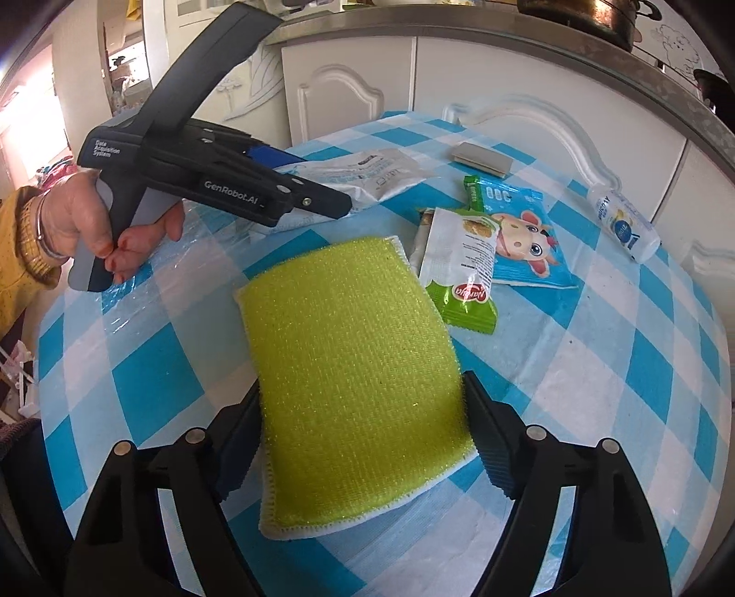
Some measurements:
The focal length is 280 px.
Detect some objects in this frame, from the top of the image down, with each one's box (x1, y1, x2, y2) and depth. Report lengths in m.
- white plastic package: [250, 148, 434, 240]; 0.201 m
- blue snack packet: [464, 175, 576, 288]; 0.160 m
- white green snack packet: [419, 208, 498, 334]; 0.136 m

